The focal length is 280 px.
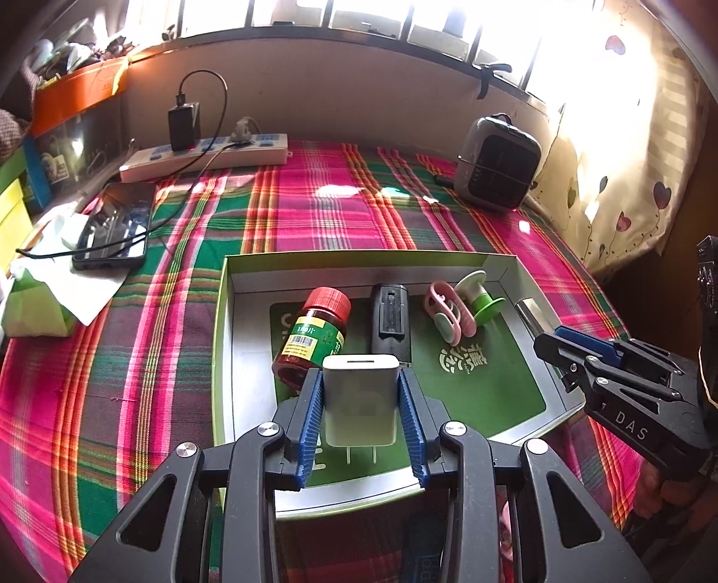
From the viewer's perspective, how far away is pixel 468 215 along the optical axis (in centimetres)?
33.2

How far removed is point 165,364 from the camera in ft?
0.454

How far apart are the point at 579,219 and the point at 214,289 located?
0.662 meters

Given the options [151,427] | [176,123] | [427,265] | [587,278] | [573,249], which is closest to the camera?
[151,427]

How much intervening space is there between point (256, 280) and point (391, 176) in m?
0.276

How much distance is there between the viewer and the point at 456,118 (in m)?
0.428

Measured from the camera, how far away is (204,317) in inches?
6.50

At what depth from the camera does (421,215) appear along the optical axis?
0.985 ft

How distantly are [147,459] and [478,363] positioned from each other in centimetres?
22.2

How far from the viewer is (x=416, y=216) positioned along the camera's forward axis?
29.8 centimetres

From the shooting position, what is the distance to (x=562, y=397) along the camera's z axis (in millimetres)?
172

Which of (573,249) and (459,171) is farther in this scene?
(573,249)

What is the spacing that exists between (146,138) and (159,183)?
24.8cm

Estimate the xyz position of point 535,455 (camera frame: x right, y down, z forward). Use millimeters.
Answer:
(51, 43, 58)

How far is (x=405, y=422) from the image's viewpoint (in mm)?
94

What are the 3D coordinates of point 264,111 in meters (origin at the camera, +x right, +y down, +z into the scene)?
(-0.166, -0.344, 0.384)

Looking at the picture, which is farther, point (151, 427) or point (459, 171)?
point (459, 171)

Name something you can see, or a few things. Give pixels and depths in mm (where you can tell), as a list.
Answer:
- green spool [479, 295]: 191 mm
- power strip [206, 156]: 285 mm
- green box [359, 258]: 185 mm
- phone [114, 226]
- red-capped bottle [313, 334]: 139 mm
- pink clip [446, 312]: 184 mm
